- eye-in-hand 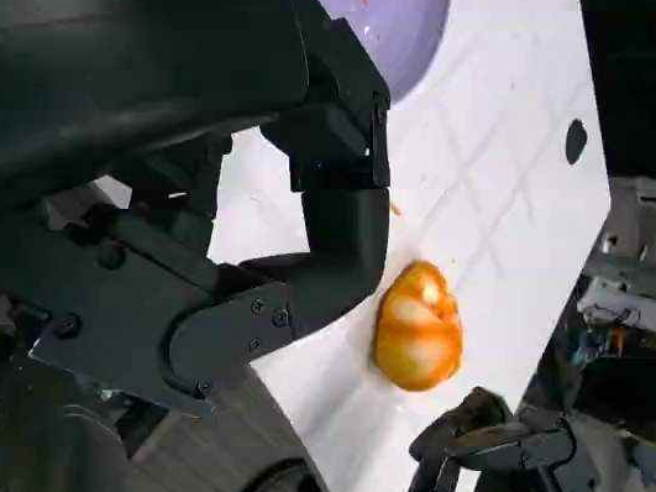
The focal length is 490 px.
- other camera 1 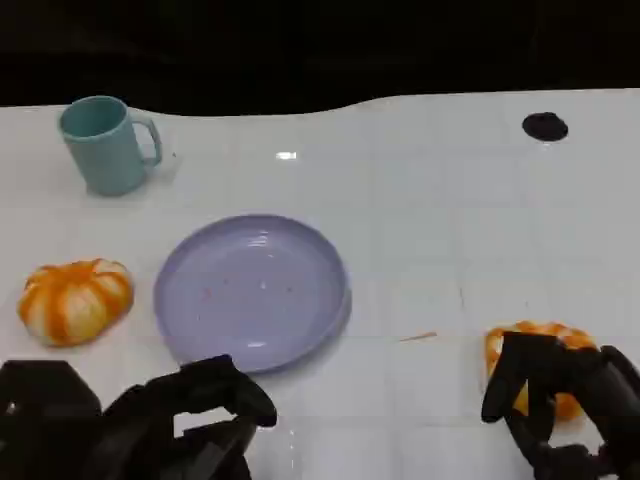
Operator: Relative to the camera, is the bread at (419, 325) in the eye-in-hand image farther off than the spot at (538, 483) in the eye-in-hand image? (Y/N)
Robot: Y
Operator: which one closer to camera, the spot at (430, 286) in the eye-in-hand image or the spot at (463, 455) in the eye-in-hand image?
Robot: the spot at (463, 455) in the eye-in-hand image
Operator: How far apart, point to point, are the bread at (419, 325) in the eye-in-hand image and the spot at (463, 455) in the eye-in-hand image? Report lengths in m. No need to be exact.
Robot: about 0.15 metres
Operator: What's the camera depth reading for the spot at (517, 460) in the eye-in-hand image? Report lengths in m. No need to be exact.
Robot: about 0.25 metres
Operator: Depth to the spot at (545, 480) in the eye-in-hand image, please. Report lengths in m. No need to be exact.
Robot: about 0.25 metres
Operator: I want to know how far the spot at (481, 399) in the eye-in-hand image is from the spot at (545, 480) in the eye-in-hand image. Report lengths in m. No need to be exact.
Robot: about 0.06 metres
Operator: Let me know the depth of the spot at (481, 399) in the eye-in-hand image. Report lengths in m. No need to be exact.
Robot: about 0.31 metres
